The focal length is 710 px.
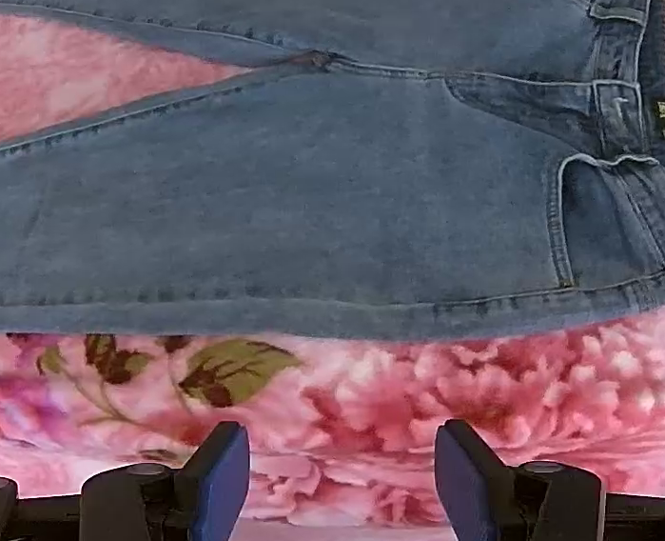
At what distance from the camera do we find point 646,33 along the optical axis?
0.552 m

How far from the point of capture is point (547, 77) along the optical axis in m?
0.548

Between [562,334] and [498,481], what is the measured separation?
1.206 ft

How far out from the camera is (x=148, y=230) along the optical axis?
506 millimetres

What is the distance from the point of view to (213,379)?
448 mm

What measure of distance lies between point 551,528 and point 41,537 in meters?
0.064

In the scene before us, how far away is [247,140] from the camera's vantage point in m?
0.551

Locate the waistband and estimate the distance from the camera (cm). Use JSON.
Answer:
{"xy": [660, 121], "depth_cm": 51.2}

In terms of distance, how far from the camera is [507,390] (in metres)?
0.431

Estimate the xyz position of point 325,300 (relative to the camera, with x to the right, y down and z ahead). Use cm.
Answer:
(-0.4, 2.0, 47.0)

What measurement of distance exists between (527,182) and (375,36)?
19.6 cm

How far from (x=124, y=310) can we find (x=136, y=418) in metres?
0.075

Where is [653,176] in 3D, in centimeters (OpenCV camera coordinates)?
(23.6, -6.9, 48.4)

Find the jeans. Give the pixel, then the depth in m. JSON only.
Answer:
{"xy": [240, 177], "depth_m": 0.532}

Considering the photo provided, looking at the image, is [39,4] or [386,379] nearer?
[386,379]

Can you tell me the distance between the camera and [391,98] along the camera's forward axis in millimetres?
557

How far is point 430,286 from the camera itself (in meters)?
0.473
